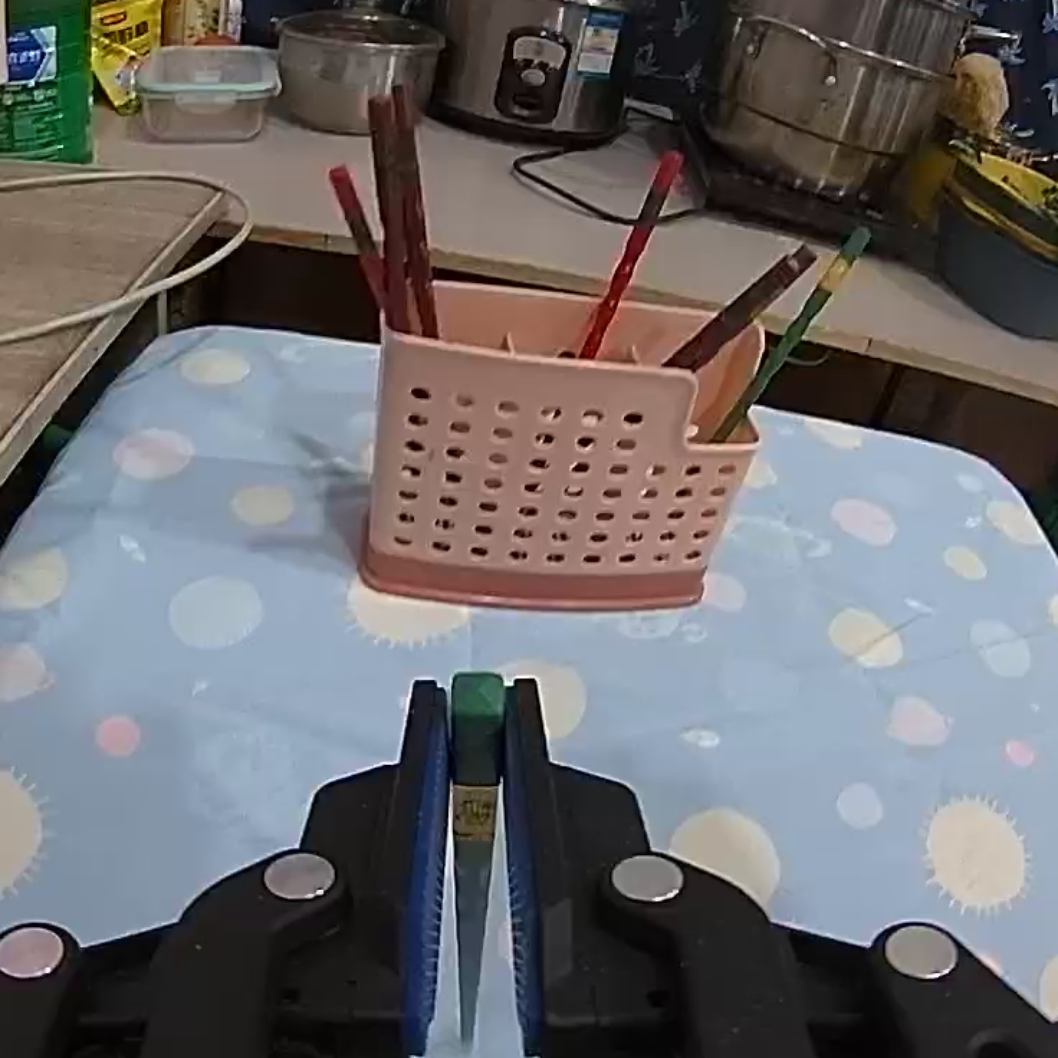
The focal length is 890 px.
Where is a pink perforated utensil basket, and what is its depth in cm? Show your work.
Position in the image: (531, 479)
Endpoints: (377, 435), (746, 471)
Span in pixels = √((746 − 377)² + (471 − 435)²) = 371 px
True span ≈ 17.7 cm
Depth = focal length × true span ÷ span in pixels = 890 × 17.7 ÷ 371 = 42.5 cm
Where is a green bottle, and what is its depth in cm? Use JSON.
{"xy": [36, 115], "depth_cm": 66.5}
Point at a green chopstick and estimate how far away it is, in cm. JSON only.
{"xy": [850, 252], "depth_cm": 40.8}
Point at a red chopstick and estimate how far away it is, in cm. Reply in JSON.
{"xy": [364, 232], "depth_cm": 32.8}
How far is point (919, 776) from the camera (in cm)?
38.5
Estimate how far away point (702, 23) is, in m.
1.100
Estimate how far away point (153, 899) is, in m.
0.294
